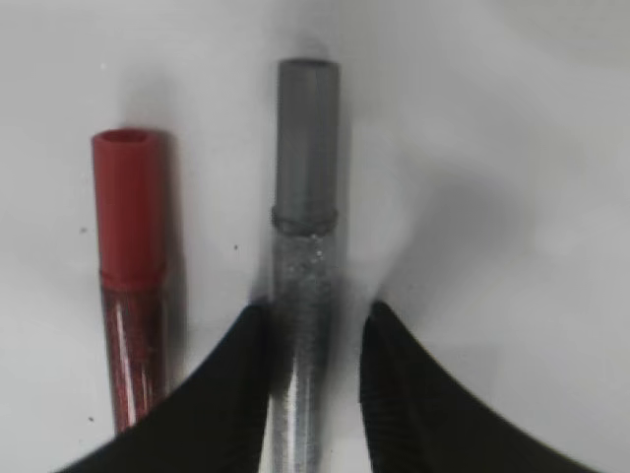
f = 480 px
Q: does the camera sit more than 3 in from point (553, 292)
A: Yes.
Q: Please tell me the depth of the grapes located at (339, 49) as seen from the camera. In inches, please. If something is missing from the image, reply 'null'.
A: null
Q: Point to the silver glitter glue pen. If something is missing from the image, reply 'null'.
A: (307, 148)
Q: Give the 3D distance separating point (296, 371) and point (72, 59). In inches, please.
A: 3.3
